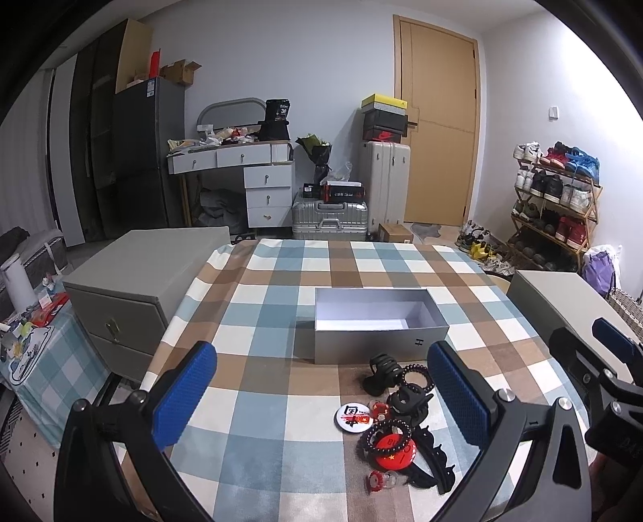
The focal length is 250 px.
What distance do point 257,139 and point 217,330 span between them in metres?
1.647

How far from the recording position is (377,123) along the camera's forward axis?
150.3 centimetres

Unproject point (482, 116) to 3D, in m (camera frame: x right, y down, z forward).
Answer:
(1.603, -1.576, 1.690)

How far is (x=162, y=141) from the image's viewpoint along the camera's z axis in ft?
4.678

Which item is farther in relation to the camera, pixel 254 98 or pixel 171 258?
pixel 254 98

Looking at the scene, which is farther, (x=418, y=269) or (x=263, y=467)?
(x=418, y=269)

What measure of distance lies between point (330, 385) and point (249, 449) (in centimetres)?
13.3

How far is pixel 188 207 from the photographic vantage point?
1.819 meters

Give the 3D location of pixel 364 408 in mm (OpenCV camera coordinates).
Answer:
(51, 159, 259)

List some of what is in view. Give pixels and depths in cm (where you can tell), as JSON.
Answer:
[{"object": "red badge", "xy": [396, 456], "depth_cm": 19.0}, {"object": "black coil hair tie", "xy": [416, 376]}, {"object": "white badge", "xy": [354, 418], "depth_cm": 24.5}, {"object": "black bead bracelet", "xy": [384, 436]}]

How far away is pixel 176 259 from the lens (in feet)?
1.609

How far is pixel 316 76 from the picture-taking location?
62.60 inches

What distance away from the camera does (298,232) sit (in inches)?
61.84

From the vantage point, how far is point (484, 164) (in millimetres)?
1908

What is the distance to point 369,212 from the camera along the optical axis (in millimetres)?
1719

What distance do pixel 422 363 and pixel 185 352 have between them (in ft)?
1.168

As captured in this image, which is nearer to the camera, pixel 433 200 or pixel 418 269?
pixel 418 269

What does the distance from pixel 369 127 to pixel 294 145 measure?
63.7 cm
